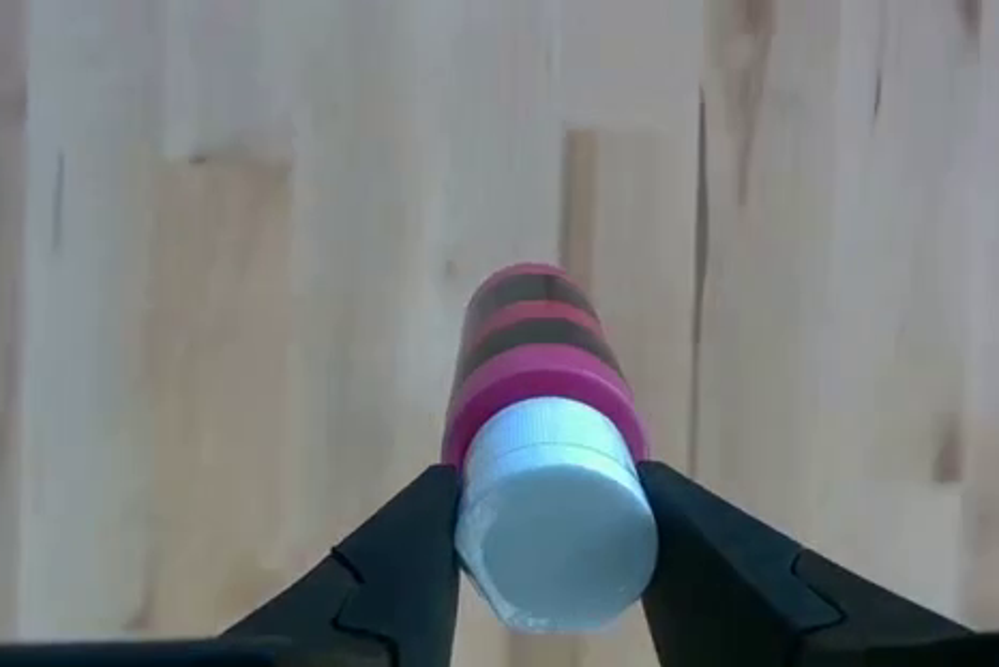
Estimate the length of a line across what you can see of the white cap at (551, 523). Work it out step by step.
Physical size ≈ 3.2 cm
Edges: (510, 405), (588, 630)
Size in pixels = sqrt((588 - 510)^2 + (630 - 405)^2) = 238 px
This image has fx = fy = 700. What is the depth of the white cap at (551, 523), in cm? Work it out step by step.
Depth = focal length * physical size / size in pixels = 700 * 3.2 / 238 = 9.4 cm
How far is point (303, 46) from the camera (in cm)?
22.7
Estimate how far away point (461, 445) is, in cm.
10.7
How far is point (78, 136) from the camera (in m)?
0.23
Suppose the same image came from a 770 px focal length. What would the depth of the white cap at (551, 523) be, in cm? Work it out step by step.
Depth = focal length * physical size / size in pixels = 770 * 3.2 / 238 = 10.4 cm
